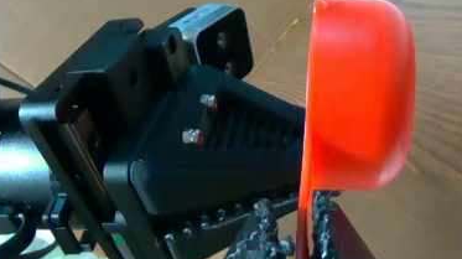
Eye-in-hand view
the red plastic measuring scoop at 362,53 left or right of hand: right
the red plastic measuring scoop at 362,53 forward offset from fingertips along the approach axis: 0.018 m
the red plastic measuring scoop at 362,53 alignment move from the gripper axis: right by 0.019 m and up by 0.041 m
